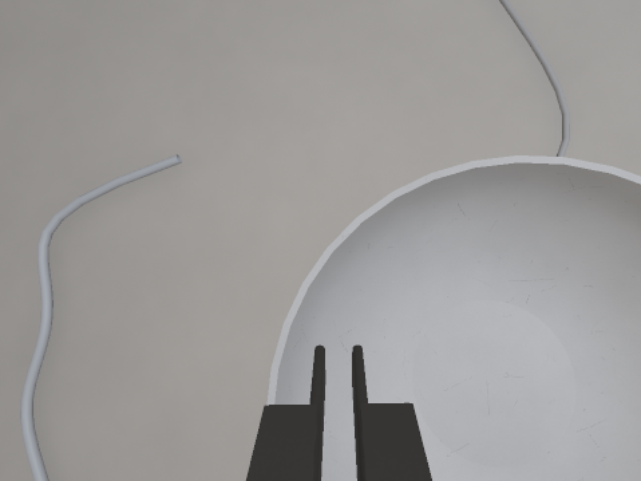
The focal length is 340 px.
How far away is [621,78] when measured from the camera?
0.587ft

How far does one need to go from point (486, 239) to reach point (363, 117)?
0.103m

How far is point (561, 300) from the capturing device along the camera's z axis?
168 mm

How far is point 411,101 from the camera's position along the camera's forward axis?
0.201 m

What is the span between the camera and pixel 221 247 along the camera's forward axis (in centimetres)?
21.4

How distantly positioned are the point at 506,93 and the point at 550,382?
162 mm

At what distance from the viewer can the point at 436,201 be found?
15.1 cm

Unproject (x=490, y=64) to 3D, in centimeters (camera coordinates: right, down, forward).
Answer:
(10.4, -10.8, 19.4)

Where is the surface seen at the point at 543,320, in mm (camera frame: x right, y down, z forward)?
(117, 41, 171)

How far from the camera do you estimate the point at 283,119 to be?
216 millimetres

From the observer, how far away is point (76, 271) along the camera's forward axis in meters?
0.231

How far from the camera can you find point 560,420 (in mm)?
165

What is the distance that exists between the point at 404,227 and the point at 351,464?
0.113 metres
